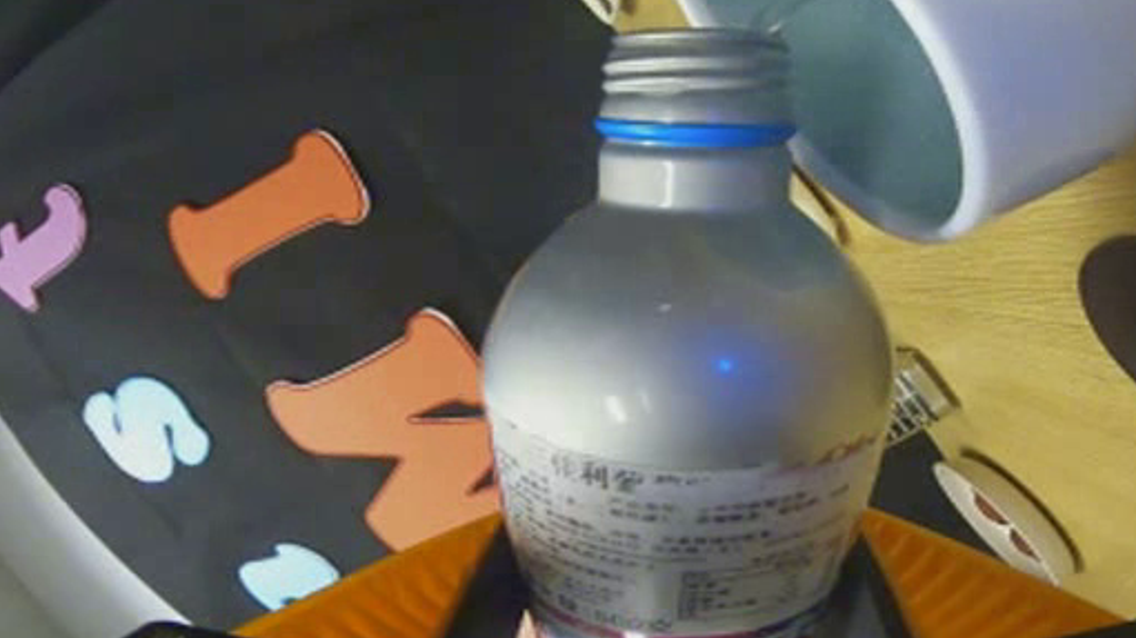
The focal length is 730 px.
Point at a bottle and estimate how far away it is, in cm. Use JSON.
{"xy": [690, 350], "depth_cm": 9.3}
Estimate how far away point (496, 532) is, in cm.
13.5
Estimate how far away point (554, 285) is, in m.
0.102
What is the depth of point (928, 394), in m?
0.523
